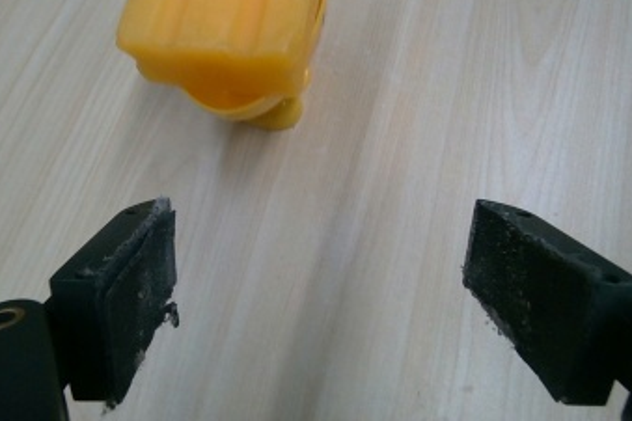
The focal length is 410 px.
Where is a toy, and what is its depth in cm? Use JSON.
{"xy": [226, 32], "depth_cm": 14.5}
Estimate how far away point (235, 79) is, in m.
0.155
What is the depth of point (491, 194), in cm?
20.1
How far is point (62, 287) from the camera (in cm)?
6.4
